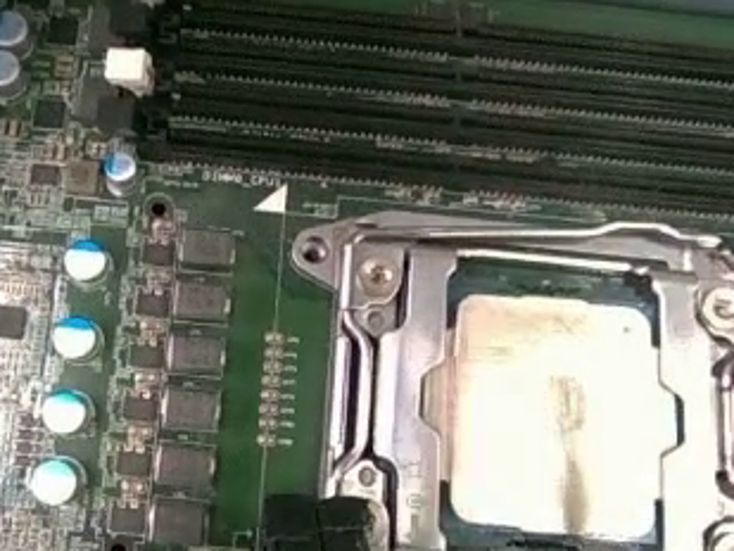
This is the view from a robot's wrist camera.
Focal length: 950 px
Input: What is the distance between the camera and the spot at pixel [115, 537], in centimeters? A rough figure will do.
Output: 18 centimeters
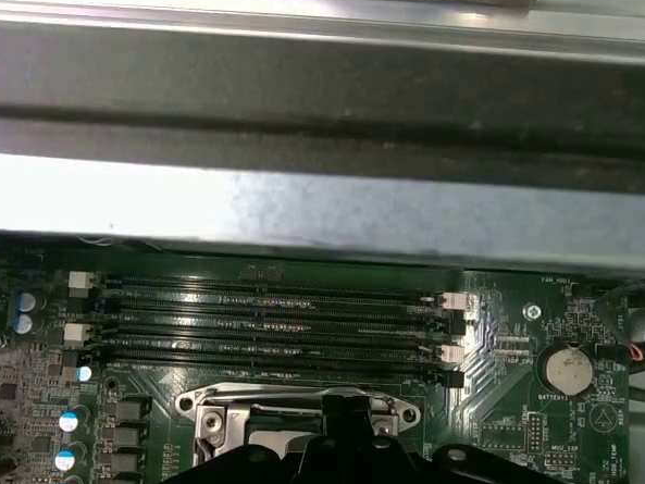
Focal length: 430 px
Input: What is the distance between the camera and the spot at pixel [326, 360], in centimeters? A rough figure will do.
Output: 18 centimeters
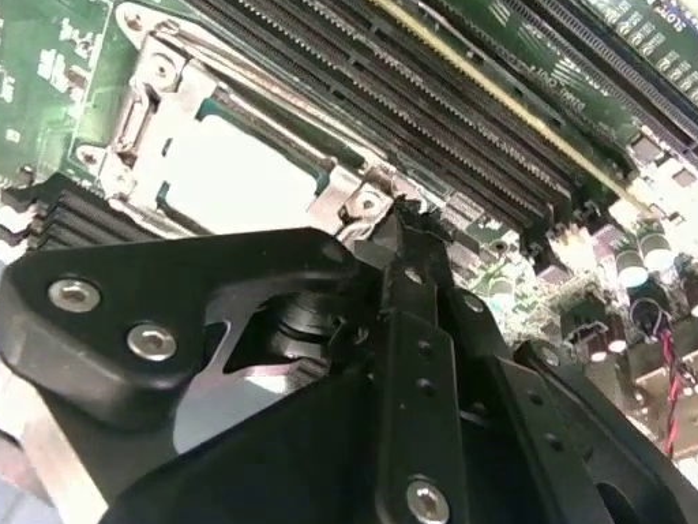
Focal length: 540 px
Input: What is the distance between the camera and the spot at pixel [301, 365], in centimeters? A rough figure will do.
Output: 11 centimeters
